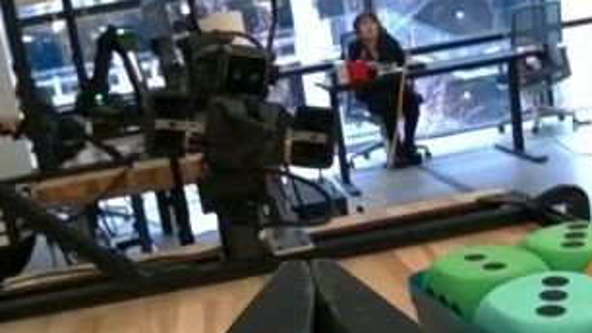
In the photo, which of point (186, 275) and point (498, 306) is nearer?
point (498, 306)

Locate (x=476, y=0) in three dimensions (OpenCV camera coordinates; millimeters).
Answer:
(1449, -1332, 5201)

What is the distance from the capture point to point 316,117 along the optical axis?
2.119 ft

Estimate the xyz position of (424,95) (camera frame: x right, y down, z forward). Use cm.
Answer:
(102.0, -56.3, 513.1)

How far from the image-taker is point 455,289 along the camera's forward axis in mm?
463

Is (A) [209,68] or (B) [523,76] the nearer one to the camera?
(A) [209,68]

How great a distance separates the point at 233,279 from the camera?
77.3cm

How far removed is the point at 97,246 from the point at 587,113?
17.023 ft

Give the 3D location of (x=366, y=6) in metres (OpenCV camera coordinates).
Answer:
(0.557, -1.280, 5.142)

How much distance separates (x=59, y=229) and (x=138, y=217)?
1.291 metres

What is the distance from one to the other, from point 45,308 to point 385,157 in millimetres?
4397

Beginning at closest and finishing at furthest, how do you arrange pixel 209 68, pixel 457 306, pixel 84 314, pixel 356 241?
1. pixel 457 306
2. pixel 209 68
3. pixel 84 314
4. pixel 356 241

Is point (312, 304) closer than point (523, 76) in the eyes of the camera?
Yes

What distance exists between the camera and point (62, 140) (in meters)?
2.346

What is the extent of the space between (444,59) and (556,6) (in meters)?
0.949

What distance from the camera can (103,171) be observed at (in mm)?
1852

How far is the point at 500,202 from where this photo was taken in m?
0.846

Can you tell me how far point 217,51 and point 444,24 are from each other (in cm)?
482.5

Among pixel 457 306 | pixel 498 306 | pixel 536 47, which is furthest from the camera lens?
pixel 536 47

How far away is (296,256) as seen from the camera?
30.38 inches

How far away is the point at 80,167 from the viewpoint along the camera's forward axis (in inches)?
77.59

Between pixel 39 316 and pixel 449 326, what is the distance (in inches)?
20.29

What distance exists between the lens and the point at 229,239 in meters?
0.777
